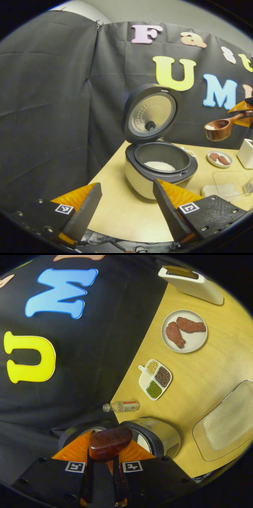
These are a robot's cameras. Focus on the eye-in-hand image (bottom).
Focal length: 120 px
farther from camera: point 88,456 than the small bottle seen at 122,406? no
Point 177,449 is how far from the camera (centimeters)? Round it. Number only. 32
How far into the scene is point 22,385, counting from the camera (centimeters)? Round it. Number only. 49
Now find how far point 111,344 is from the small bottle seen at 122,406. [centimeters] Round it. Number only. 37
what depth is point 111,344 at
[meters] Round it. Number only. 0.58
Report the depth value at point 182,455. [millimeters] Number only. 331
